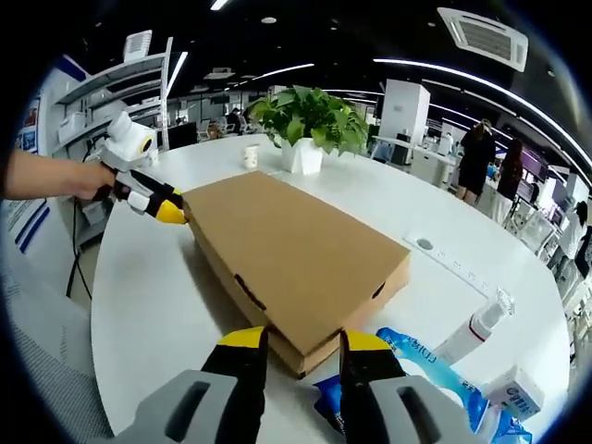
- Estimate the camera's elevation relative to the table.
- 20.4 cm
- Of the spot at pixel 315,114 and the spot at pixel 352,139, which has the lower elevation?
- The spot at pixel 352,139
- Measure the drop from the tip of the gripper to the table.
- 8.5 cm
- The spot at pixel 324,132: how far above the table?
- 15.5 cm
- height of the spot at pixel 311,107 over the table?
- 22.8 cm
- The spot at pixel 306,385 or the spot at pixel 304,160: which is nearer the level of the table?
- The spot at pixel 306,385
